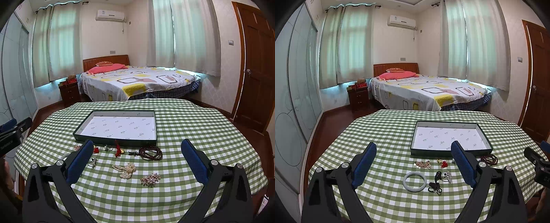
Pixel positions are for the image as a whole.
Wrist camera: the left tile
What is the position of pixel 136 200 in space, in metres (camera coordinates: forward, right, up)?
(0.185, -0.002, -0.215)

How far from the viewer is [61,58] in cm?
178.2

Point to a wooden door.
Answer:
(256, 68)

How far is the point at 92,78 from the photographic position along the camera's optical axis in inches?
58.87

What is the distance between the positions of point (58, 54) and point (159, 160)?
277.6cm

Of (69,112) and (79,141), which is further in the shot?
(69,112)

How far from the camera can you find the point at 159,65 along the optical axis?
2.058 meters

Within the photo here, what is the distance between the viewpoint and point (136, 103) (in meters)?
0.718

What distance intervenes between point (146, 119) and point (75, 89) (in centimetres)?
215.7

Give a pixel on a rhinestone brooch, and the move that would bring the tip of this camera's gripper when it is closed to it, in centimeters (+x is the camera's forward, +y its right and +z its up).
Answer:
(150,178), offset (10.3, 3.2, -14.1)

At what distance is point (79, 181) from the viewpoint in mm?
220

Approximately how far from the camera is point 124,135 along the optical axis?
414 mm

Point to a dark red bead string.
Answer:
(152, 152)

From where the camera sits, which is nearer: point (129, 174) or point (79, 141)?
point (129, 174)

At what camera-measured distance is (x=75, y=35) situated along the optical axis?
1731 millimetres

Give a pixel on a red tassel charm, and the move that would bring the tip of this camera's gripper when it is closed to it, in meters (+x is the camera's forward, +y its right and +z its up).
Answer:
[118,150], offset (0.200, -0.065, -0.096)

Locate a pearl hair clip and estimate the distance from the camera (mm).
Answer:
(126, 170), 259 mm

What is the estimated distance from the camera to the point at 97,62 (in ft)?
7.972

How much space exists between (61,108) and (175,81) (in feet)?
7.516

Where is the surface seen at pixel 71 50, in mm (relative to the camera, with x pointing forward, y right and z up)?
(1870, -1576, 1441)

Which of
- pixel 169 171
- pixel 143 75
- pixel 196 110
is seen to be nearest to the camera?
pixel 169 171

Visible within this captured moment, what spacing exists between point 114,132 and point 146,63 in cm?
233.8
